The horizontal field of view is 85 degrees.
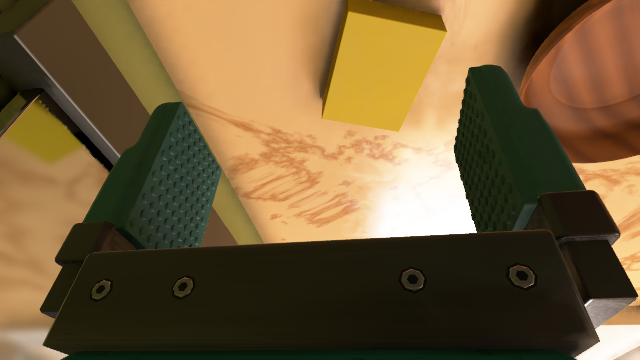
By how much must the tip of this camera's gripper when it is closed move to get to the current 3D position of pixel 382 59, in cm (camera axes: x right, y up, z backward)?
(5.0, 8.1, -16.4)

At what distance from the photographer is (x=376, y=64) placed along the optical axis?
0.977 feet

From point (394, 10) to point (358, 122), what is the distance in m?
0.106

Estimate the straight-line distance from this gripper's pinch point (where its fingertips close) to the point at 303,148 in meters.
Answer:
0.290

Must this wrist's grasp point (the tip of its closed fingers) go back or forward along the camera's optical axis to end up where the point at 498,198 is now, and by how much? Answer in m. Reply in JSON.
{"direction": "back", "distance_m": 0.039}

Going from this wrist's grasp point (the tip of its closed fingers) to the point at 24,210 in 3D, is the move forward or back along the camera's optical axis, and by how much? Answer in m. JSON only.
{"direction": "forward", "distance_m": 0.047}

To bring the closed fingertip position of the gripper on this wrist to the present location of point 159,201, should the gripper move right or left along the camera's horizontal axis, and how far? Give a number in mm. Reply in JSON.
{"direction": "left", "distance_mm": 50}

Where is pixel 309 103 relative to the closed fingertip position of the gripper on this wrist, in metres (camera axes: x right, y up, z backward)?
(-0.013, 0.060, -0.237)

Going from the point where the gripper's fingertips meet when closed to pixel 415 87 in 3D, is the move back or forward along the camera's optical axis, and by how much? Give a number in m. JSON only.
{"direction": "forward", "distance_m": 0.184}

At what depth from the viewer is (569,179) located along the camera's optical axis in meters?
0.076

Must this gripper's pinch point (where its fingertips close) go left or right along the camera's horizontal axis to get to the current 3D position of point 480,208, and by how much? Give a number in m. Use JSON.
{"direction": "right", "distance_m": 0.046}

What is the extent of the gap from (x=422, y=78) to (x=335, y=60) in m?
0.078

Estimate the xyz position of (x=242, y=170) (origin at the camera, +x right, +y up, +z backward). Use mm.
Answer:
(-100, 12, -454)

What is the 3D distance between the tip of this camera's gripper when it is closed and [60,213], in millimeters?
166

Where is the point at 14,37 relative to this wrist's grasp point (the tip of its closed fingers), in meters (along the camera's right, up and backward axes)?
(-0.149, 0.049, -0.040)

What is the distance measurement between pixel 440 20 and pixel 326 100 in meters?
0.115

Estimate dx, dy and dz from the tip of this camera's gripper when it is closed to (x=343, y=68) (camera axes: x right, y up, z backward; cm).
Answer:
(1.8, 7.6, -17.2)

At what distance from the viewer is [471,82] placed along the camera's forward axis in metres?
0.106

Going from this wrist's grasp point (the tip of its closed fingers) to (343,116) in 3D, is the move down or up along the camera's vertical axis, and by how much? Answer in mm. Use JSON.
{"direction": "up", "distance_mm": 42}

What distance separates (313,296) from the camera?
6.2cm
